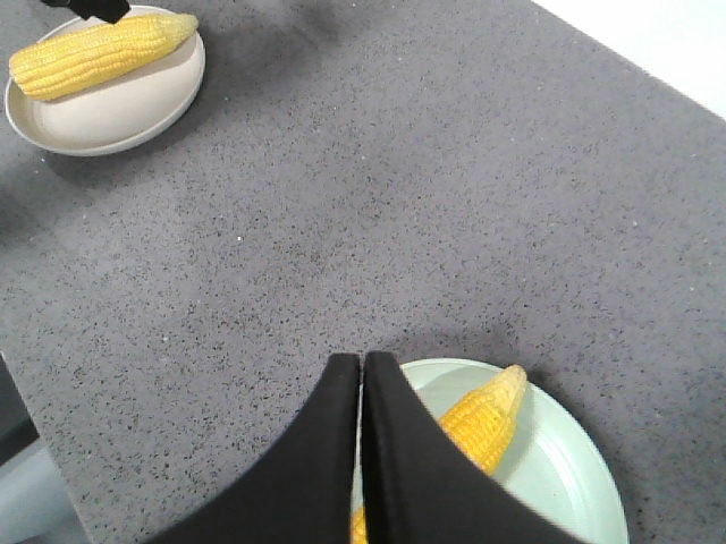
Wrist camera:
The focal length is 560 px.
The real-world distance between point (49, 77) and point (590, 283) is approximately fifty-one centimetres.
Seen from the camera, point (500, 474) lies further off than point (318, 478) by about twenty-eight centimetres.
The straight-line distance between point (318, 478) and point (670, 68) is fifty-four centimetres.
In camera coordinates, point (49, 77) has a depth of fifty-three centimetres.
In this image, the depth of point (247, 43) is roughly fifty-eight centimetres.
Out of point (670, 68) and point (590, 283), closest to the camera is point (590, 283).
